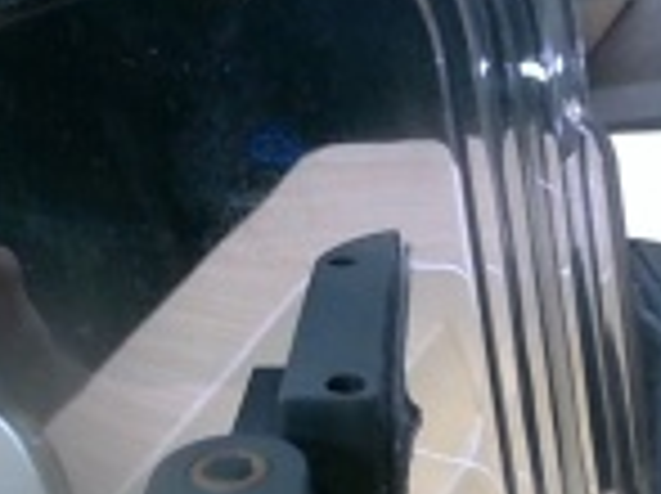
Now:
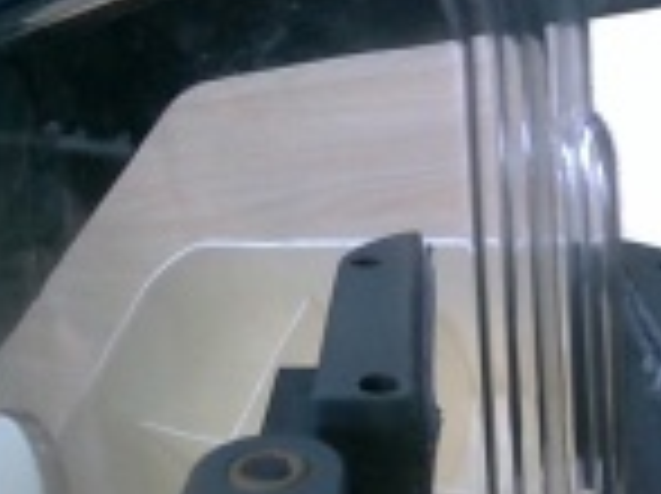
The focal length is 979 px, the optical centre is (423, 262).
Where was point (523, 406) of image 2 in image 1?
moved
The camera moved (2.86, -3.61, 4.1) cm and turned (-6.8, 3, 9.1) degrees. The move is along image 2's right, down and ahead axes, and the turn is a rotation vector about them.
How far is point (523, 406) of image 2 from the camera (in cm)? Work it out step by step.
Match in image 1: it moved, so can't triangulate
Depth: about 9.4 cm
